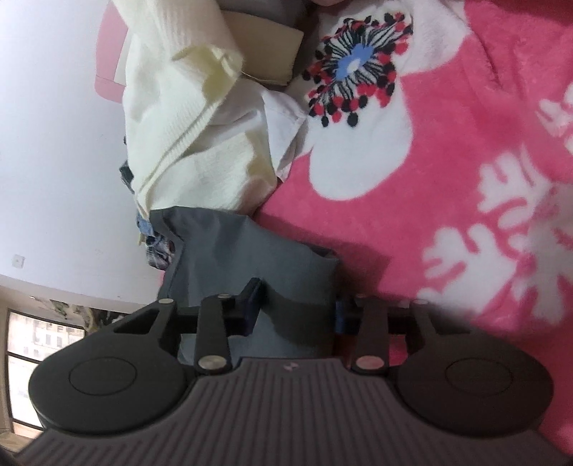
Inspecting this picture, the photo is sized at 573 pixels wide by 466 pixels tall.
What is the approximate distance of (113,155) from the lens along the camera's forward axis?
4.360 ft

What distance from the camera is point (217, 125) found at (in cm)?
20.9

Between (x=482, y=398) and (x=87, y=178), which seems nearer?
(x=482, y=398)

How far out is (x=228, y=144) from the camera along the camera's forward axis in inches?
8.37

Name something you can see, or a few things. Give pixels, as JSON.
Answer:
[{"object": "pink blanket", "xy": [483, 108]}]

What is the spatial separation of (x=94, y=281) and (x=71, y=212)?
0.47 meters

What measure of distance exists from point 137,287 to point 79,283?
416 millimetres

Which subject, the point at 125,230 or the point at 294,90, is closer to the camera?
the point at 294,90

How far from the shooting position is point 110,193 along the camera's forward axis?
1413mm

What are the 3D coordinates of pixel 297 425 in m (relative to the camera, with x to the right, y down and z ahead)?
(0.001, 0.036, 0.041)

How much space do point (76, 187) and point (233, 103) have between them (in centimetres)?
172.4

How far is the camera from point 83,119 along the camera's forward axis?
1.06 metres

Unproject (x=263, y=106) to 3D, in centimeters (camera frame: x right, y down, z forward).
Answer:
(-2.4, -10.4, 20.0)

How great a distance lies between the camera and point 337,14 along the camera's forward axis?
0.556 feet

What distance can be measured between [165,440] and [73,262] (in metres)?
1.84

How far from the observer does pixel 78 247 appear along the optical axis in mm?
1294

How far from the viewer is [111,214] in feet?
4.70

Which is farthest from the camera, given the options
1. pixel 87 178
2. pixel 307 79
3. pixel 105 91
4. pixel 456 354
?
pixel 87 178
